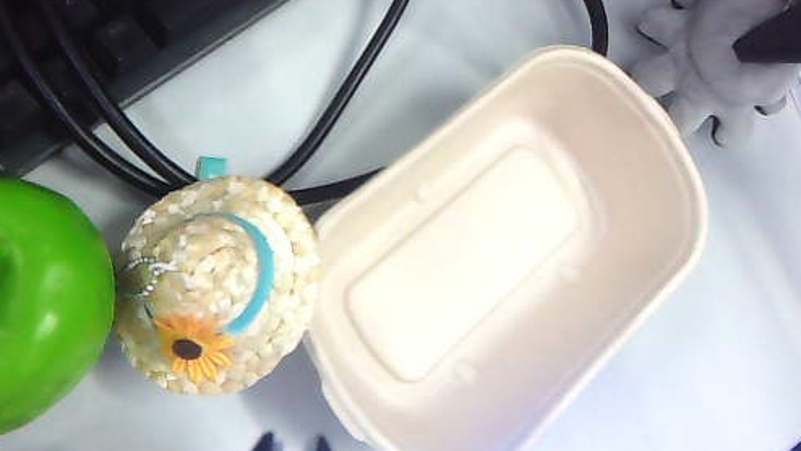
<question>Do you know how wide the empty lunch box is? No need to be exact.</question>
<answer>around 119mm</answer>
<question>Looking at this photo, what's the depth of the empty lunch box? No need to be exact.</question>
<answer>around 362mm</answer>
